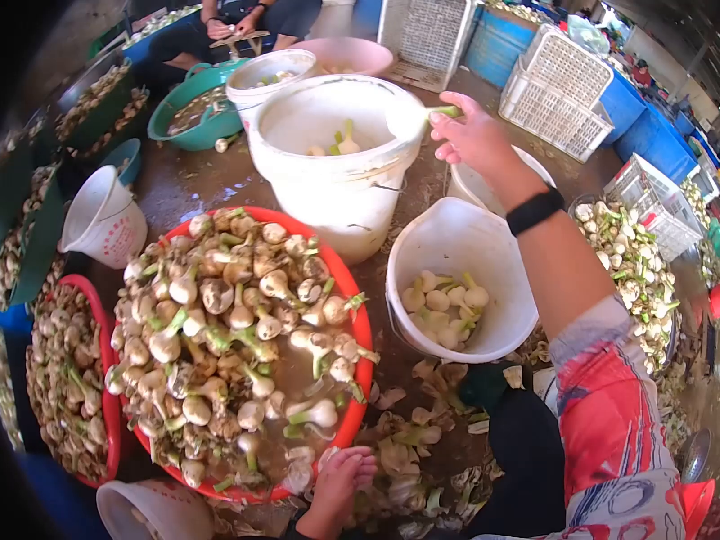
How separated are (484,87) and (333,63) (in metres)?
0.85

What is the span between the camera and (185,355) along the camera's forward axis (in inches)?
16.81

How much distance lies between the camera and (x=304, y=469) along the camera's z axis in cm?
35.5

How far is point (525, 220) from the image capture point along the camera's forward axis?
0.724 ft

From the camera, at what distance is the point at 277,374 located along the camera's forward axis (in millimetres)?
436

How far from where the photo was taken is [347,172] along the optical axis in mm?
383

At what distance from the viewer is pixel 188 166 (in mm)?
889

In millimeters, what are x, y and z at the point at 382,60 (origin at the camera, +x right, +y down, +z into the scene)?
(62, -902, 942)

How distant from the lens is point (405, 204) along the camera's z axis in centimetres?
81.6

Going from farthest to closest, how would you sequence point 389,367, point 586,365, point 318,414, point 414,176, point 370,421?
point 414,176 → point 389,367 → point 370,421 → point 318,414 → point 586,365

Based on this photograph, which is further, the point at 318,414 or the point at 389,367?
the point at 389,367

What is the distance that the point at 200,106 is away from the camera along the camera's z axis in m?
0.93

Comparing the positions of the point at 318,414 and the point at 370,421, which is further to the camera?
the point at 370,421

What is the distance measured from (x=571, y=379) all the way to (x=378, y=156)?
0.37 metres

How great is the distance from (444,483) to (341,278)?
0.54 metres

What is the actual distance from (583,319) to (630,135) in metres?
1.95

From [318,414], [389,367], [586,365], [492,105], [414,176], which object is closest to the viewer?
[586,365]

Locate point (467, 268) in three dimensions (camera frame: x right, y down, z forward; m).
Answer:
(0.253, -0.005, 0.626)

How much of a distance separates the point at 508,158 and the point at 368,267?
0.53m

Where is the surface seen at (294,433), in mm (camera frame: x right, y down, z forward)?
(-116, 264, 388)

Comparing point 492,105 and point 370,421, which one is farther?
point 492,105

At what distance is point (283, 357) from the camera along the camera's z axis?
453mm

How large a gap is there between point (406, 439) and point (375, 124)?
2.454 ft
